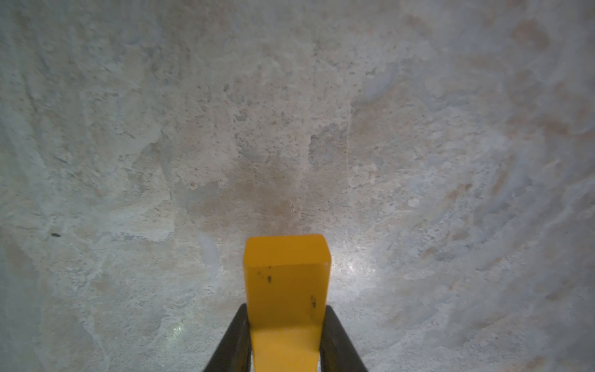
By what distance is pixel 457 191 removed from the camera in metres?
0.103

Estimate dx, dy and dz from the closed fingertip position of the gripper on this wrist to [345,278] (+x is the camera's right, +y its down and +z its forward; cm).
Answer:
(3.3, -0.5, 2.6)

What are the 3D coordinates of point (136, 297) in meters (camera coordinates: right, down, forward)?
(-0.093, 0.058, 0.126)

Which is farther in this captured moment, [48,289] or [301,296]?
[48,289]

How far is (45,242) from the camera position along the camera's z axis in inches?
4.47

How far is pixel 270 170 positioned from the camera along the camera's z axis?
0.100m

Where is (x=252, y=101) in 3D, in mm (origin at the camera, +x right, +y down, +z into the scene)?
(-16, -38, 90)

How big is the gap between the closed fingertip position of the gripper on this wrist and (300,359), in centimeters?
1.7

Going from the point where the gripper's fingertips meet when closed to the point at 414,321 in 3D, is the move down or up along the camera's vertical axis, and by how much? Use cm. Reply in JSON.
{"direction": "down", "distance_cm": 2.5}

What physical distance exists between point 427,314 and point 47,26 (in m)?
0.229

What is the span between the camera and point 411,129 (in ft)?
0.306

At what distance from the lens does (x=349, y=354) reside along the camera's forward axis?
2.50 inches

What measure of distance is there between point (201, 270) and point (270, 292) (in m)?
0.067

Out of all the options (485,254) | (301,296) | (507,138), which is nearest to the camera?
(301,296)

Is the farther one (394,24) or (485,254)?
(485,254)

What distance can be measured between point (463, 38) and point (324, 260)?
98 mm

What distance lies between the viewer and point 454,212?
10.7 cm

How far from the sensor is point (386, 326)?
13.4 centimetres

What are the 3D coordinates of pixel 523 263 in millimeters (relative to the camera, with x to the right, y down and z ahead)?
(133, 36, 117)

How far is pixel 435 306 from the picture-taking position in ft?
0.420

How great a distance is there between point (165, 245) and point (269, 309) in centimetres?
7.4

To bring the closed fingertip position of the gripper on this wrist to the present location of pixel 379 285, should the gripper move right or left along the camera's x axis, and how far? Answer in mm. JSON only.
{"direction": "right", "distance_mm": 53}

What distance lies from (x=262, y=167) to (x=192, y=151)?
0.107 feet

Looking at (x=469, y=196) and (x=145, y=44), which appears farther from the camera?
(x=469, y=196)

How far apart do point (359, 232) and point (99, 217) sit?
0.450ft

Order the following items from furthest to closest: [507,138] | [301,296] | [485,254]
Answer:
1. [485,254]
2. [507,138]
3. [301,296]

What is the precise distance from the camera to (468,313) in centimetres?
13.0
